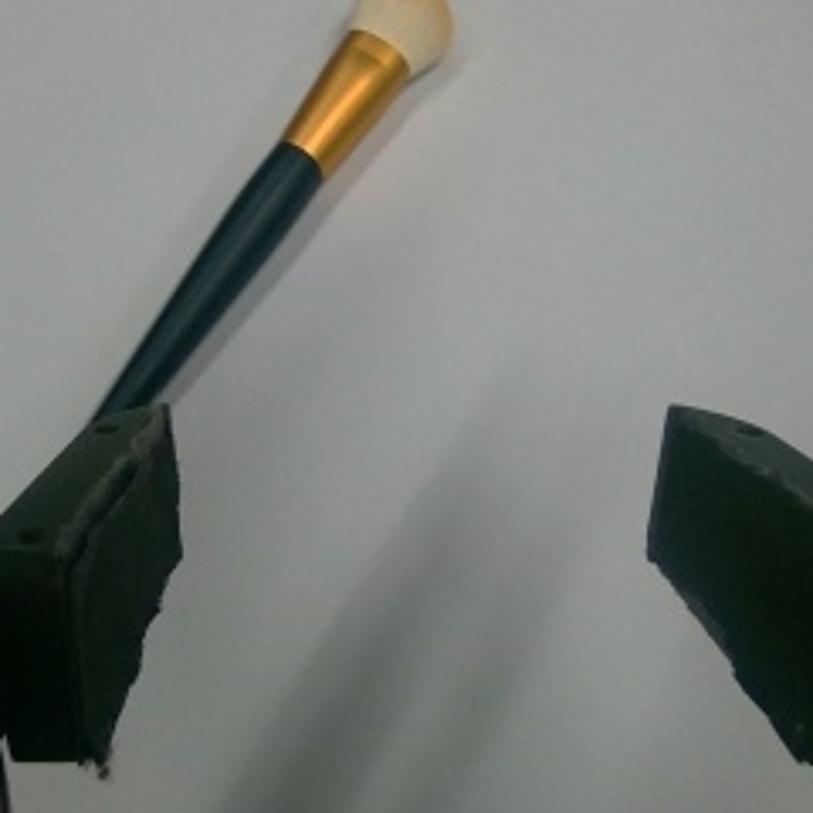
Is the width of the gold ferrule over 1 cm? Reply YES or NO.
YES.
Hey, how would you shift the brush near (299, 160) so it ends up where the gold ferrule near (364, 76) is? Use the camera's left/right, up/down and forward/back. In centimeters, please.
1.8 cm to the right, then 2.8 cm up, then 0.9 cm forward.
